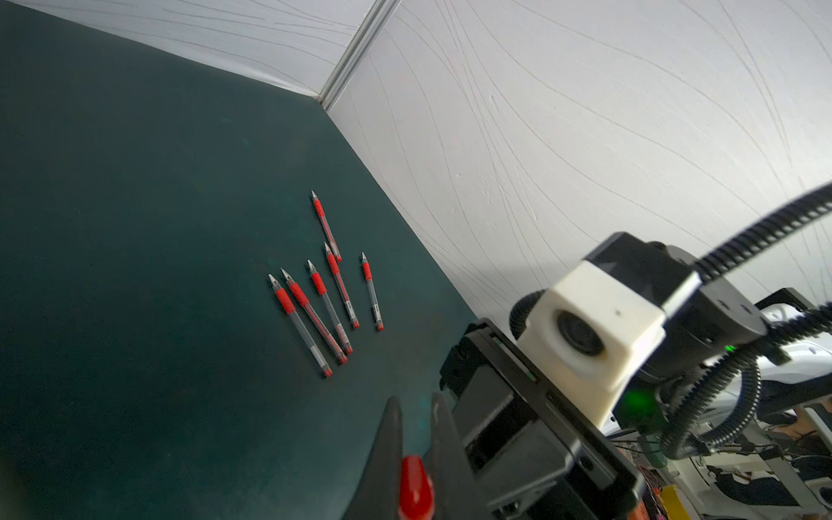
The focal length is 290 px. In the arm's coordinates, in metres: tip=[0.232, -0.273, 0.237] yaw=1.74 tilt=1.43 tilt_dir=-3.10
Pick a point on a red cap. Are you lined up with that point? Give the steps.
Red cap: pixel (414, 488)
Going straight down, the gripper lands: below the image
Offset right in the image: about -0.002 m
Offset up in the image: about -0.020 m, after correcting for the viewing angle (in raw pixels, the point is above the landing spot)
Image right, in the arm's axes = (cos(yaw), sin(yaw)) = (cos(1.74), sin(1.74)) = (-0.168, 0.986)
Image up, in the arm's axes = (-sin(yaw), cos(yaw)) = (-0.986, -0.168)
Move = offset right * image right + offset up * image up = -0.002 * (-0.168, 0.986) + (-0.020) * (-0.986, -0.168) = (0.020, 0.001) m
New position = tip + move = (0.232, -0.273) + (0.020, 0.001) = (0.252, -0.272) m
Distance to move = sqrt(0.020^2 + 0.001^2) = 0.02002 m
Lined up (within 0.02 m)? 0.02002 >= 0.02, so no
